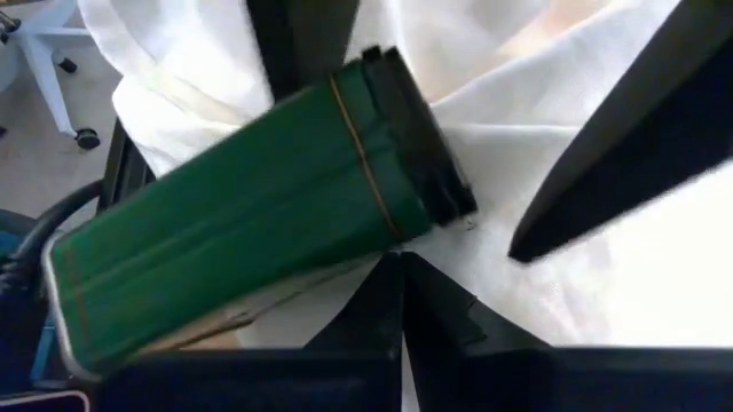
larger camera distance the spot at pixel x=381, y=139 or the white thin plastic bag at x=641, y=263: The white thin plastic bag at x=641, y=263.
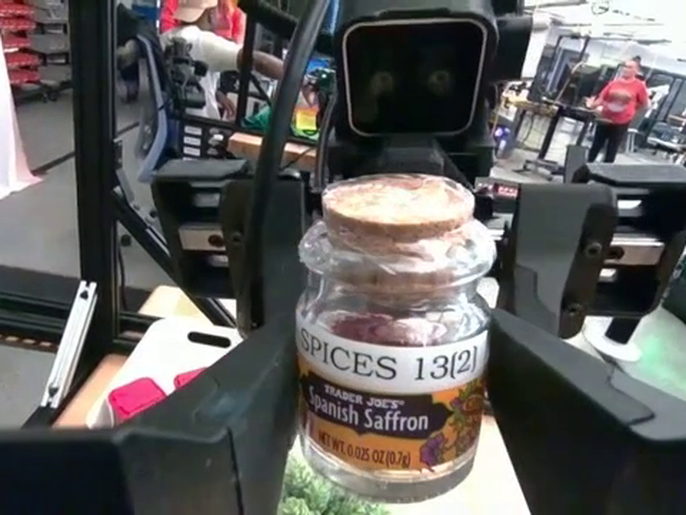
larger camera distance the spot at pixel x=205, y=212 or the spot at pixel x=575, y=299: The spot at pixel x=205, y=212.
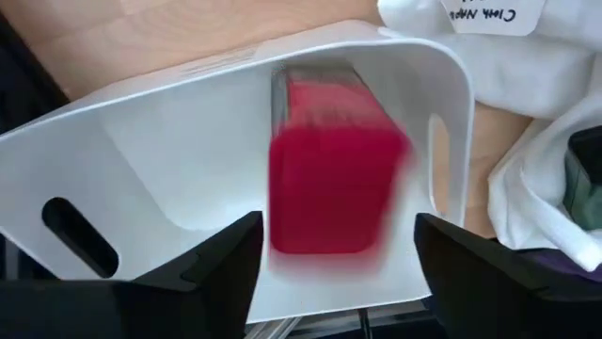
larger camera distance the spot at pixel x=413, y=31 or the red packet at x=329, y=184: The spot at pixel x=413, y=31.
